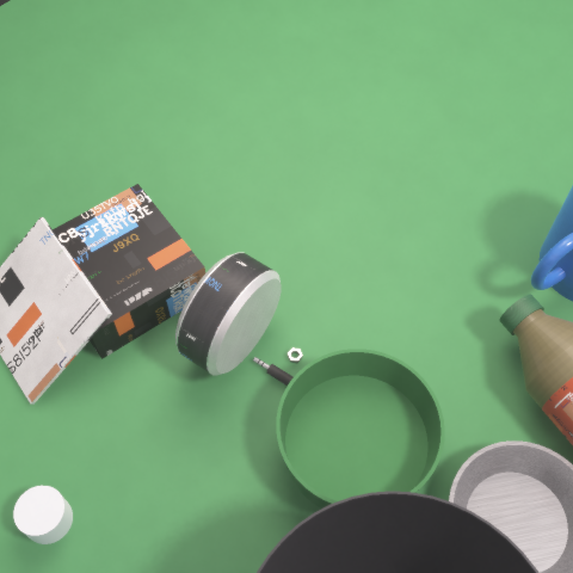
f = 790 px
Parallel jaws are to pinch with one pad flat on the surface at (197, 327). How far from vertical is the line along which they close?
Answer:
approx. 49 degrees
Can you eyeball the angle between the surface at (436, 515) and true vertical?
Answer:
approx. 6 degrees
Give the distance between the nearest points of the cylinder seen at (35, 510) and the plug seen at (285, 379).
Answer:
approx. 6.3 inches
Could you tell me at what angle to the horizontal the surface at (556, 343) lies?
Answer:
approx. 37 degrees
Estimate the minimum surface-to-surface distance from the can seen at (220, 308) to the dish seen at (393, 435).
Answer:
approx. 1.8 inches
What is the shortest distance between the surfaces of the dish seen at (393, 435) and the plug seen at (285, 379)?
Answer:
approx. 0.3 inches
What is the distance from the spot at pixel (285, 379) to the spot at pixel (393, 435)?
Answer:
approx. 3.4 inches
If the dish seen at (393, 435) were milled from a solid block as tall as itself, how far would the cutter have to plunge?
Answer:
approx. 1.2 inches
